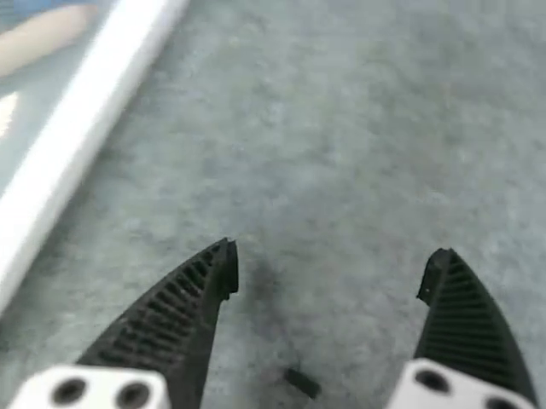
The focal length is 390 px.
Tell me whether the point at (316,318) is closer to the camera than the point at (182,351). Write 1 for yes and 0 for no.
0
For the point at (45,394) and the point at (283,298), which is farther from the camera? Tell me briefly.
Farther: the point at (283,298)
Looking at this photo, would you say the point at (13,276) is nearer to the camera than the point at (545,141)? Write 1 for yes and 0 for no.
1
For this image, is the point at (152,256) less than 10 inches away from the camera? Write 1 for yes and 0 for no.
1
